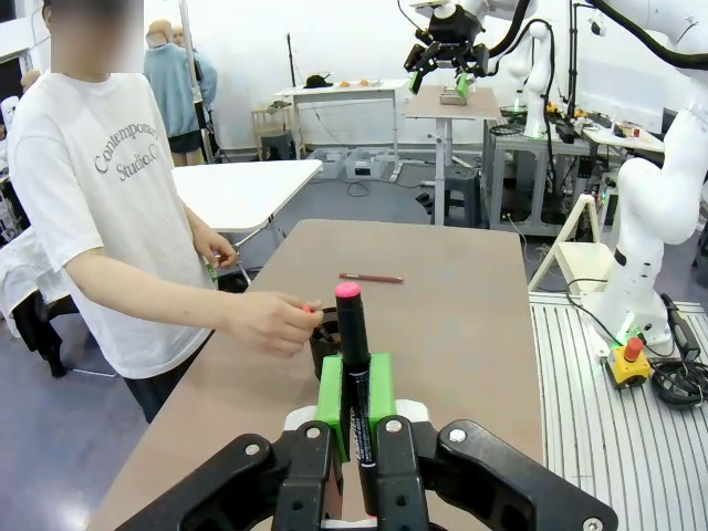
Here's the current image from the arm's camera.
Operator: From the camera, how far is point (672, 303) (m)?
Robot: 0.83 m
Operator: From the camera, how far is point (101, 476) (m)?
Robot: 1.38 m
Operator: From the camera, how far is point (370, 292) (m)?
Robot: 0.83 m
Operator: From the camera, how far is point (37, 174) (m)?
Robot: 0.45 m
Operator: From the camera, how far is point (230, 284) (m)?
Robot: 2.42 m
Operator: From the camera, how far is point (569, 174) (m)?
Robot: 2.39 m
